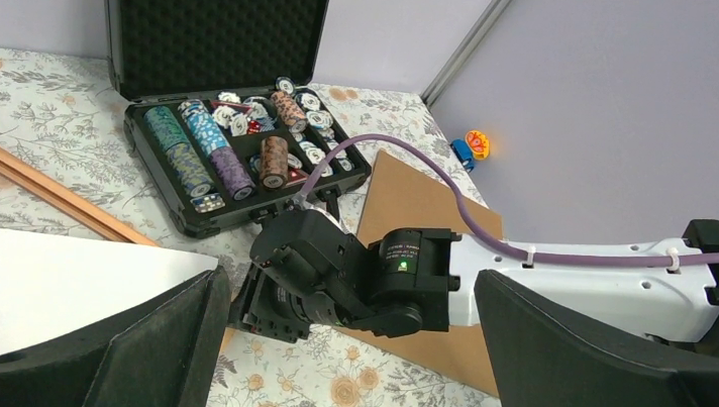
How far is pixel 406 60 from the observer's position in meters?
0.99

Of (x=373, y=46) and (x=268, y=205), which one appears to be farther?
(x=373, y=46)

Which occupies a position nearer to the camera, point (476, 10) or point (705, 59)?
point (705, 59)

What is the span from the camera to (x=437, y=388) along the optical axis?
609mm

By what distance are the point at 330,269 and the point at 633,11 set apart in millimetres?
750

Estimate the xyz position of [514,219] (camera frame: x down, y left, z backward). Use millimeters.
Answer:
(37, -347, -972)

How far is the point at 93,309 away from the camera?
1.528 feet

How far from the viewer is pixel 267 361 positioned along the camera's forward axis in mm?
520

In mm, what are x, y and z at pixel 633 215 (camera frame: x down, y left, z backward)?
(22, -496, -779)

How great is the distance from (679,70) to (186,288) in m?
0.86

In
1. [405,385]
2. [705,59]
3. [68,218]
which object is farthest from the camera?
[705,59]

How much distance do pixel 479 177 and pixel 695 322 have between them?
2.474 ft

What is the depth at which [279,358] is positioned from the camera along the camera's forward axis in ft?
1.74

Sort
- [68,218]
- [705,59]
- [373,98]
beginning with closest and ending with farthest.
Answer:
[68,218] < [705,59] < [373,98]

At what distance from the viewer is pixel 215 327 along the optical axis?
0.433 ft

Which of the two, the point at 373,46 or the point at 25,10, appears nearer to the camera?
the point at 25,10

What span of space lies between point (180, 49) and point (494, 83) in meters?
0.67

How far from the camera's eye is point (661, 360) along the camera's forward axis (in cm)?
6.8

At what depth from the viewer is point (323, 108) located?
0.79 m

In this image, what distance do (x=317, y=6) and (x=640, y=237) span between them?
69.2cm

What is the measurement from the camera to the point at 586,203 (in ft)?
2.77

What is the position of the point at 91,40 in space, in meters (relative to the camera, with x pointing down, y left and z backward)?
(-0.247, 0.407, -0.662)

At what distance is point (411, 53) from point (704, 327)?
31.97 inches
